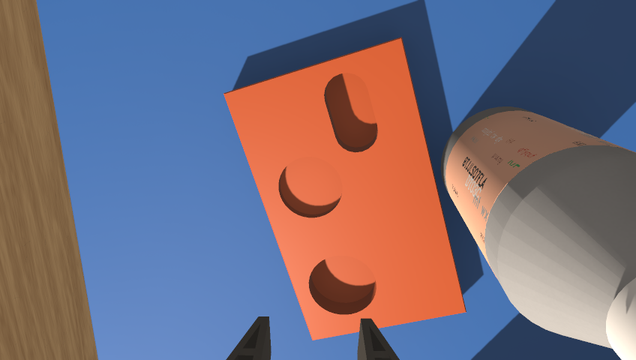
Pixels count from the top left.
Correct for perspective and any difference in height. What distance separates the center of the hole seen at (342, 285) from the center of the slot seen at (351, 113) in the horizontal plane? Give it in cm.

10

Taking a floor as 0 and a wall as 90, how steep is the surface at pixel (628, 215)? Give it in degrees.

60

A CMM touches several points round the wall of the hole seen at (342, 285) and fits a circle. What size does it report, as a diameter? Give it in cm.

4

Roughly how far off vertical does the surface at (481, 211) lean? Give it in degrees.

0

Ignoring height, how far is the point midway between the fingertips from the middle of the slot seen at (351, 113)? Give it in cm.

4

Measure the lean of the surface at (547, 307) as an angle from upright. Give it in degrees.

31

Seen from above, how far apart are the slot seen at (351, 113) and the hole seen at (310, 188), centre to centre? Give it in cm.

4

